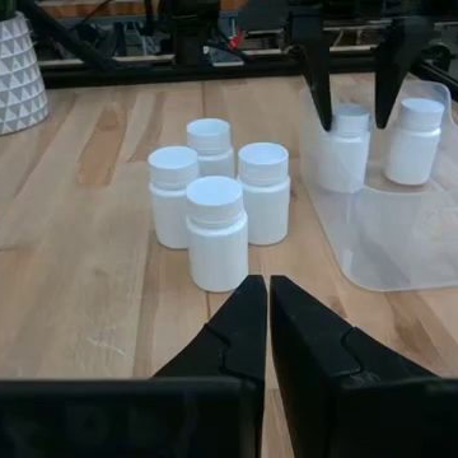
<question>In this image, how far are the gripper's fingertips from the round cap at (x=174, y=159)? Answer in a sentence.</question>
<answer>It's 20.1 centimeters.</answer>
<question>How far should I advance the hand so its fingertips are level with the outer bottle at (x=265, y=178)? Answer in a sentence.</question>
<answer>I'd say 18.8 centimeters.</answer>
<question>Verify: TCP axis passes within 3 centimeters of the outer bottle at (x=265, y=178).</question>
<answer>yes</answer>
